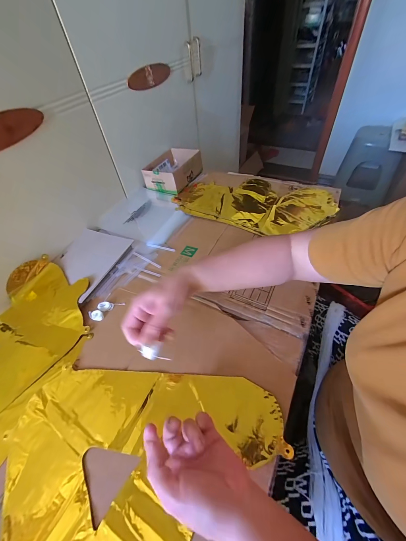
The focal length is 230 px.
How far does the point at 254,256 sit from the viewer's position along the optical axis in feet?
1.250

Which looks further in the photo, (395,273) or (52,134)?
(52,134)

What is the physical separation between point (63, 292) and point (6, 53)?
1.516ft

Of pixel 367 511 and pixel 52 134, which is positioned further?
pixel 52 134

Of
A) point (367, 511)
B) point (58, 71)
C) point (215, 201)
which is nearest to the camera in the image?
point (367, 511)

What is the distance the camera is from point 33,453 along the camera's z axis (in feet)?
1.016

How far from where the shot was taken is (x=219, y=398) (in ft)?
1.133

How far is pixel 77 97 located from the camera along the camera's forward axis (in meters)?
0.521

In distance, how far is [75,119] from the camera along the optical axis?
54.5 centimetres

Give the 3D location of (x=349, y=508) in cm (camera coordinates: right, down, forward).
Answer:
(23.9, 38.9, 36.8)

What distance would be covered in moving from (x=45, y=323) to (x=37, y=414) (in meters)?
0.169

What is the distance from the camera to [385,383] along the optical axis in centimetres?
23.8

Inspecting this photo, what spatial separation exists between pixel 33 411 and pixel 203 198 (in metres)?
0.632

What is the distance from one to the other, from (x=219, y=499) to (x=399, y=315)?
0.253 m

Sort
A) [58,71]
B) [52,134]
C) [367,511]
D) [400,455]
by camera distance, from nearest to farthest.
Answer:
[400,455]
[367,511]
[58,71]
[52,134]

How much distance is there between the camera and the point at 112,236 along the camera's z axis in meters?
0.593

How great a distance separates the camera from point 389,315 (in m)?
0.247

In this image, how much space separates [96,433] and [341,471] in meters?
0.394

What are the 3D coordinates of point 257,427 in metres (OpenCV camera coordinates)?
(0.077, 0.223, 0.318)

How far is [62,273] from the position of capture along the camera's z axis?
1.739 feet

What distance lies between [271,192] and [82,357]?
0.666 metres

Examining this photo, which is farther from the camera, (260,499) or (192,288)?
(192,288)

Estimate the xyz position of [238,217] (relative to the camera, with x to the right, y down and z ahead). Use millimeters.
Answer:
(99, -148, 625)
